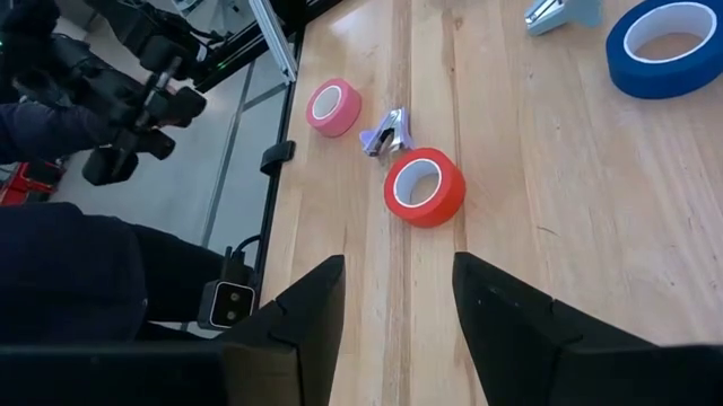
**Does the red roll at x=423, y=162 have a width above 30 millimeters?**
Yes

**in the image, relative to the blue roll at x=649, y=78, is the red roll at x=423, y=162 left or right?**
Left

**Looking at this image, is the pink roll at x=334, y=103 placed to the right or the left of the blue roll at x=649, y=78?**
Left

